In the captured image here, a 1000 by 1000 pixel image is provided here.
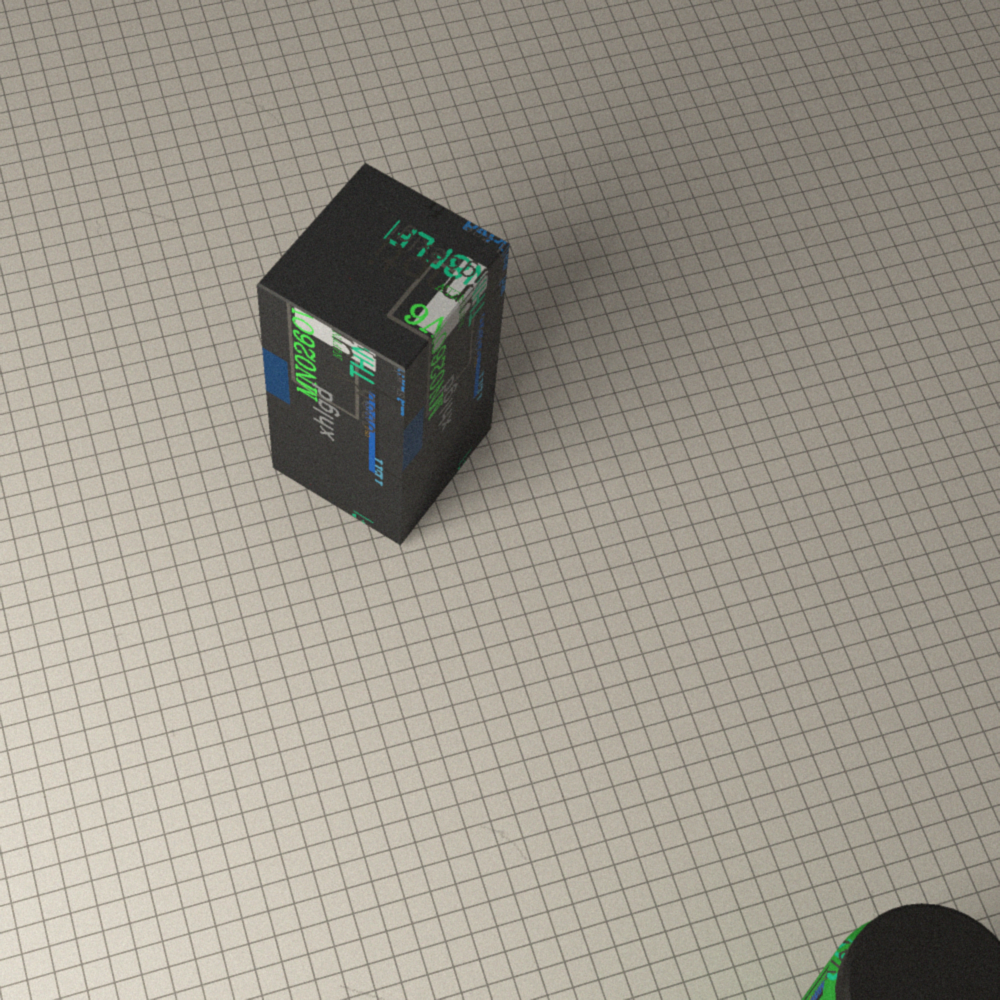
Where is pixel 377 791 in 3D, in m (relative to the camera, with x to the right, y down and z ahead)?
(-0.048, 0.113, 0.773)

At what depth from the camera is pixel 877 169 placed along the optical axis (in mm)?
937

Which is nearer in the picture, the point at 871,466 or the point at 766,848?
the point at 766,848

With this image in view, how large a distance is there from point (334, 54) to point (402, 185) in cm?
23.0

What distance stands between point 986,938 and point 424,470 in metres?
0.28

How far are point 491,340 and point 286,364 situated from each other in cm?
8.3

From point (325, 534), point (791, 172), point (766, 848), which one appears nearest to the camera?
point (766, 848)

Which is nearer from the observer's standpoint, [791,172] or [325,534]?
[325,534]

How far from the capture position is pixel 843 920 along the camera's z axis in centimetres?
75.9

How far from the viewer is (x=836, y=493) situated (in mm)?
850

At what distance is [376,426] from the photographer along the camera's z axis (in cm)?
75.4

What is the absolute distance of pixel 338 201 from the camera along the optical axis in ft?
2.44

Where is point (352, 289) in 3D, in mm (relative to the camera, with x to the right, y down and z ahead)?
(-54, -76, 723)

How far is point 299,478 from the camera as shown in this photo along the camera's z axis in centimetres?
83.2

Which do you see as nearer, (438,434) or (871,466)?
(438,434)

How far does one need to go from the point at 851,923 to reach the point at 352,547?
250mm

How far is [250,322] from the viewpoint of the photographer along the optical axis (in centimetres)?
87.5

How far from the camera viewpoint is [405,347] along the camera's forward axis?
712 millimetres

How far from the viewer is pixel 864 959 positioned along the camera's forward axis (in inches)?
25.57

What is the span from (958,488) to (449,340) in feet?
0.83

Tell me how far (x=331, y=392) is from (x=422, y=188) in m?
0.19

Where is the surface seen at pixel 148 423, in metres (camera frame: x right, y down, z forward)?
(-0.150, -0.033, 0.848)

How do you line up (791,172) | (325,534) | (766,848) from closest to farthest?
1. (766,848)
2. (325,534)
3. (791,172)
